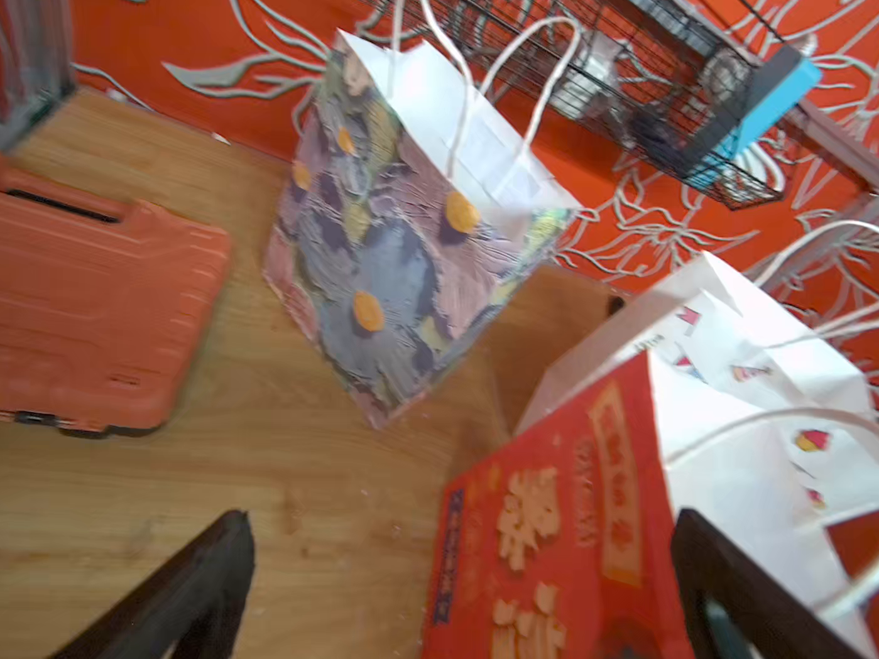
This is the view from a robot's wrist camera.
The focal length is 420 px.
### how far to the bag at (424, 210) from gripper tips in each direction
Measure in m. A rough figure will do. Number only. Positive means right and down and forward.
-0.02, 0.00, 0.22

